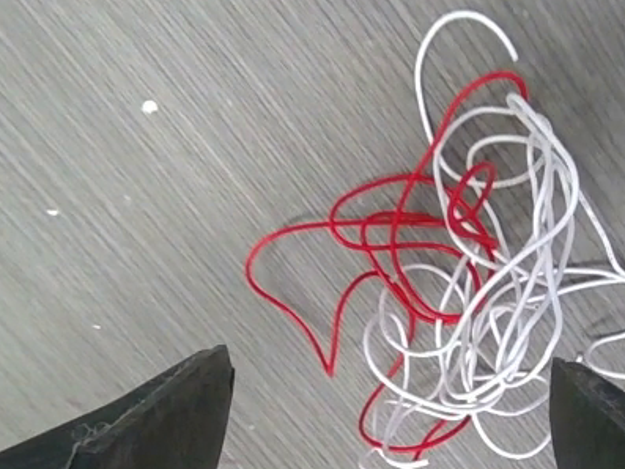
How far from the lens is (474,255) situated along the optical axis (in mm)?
235

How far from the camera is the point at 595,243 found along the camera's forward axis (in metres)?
0.225

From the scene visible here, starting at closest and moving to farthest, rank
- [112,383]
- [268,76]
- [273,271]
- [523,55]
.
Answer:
[523,55] < [268,76] < [273,271] < [112,383]

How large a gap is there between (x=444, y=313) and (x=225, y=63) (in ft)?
0.385

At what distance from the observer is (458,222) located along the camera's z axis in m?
0.235

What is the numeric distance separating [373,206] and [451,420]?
0.092m

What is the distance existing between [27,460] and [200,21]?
0.598 ft

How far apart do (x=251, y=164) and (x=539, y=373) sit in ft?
0.432

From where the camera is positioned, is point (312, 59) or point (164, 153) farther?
point (164, 153)

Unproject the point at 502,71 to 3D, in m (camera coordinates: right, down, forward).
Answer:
(0.062, -0.052, 0.218)

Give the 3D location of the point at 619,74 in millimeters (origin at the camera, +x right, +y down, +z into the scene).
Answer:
(97, -51, 208)

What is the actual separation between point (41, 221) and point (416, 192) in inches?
5.91

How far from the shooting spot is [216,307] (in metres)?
0.275

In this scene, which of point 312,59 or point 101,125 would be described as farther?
point 101,125

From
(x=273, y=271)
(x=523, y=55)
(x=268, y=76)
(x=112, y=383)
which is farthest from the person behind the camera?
(x=112, y=383)

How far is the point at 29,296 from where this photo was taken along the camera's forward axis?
0.299 m

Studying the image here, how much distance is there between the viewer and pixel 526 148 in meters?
0.223

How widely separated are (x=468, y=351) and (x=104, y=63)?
167 mm

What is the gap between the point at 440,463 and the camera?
0.884 feet

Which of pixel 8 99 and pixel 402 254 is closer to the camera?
pixel 402 254

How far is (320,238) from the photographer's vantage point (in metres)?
0.254

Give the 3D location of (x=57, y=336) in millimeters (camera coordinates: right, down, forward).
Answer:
(-107, 44, 301)

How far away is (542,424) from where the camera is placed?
0.251 metres
